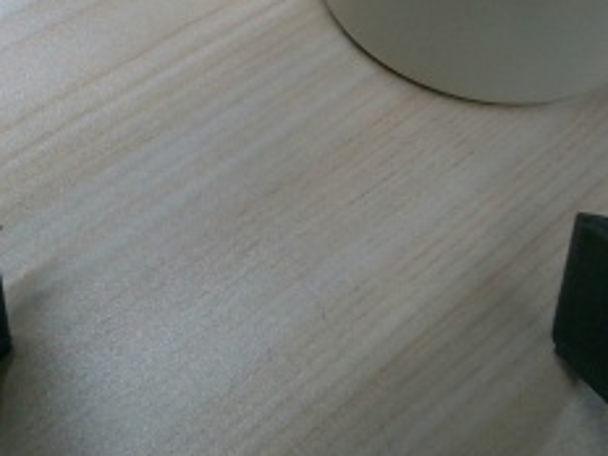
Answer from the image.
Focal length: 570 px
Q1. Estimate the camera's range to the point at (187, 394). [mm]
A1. Approximately 94 mm.

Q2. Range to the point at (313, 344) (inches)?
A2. Depth: 3.9 in.

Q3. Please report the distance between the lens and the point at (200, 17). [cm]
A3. I'd say 12.7 cm.

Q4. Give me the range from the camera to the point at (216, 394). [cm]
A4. 9.5 cm from the camera.

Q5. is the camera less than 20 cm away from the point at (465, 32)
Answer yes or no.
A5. yes

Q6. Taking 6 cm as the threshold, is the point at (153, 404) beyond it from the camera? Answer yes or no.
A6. yes

